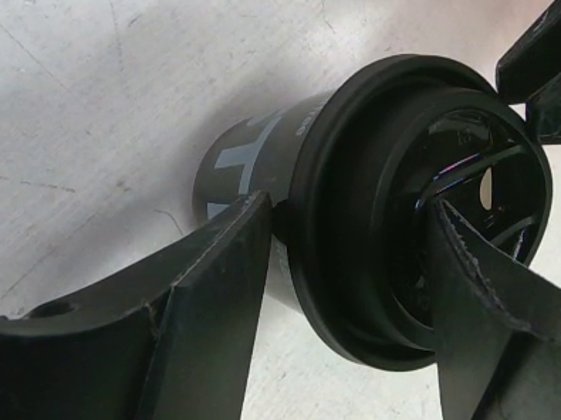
What distance is the lid at (381, 182) from the robot's fingertips (cm)?
2.3 centimeters
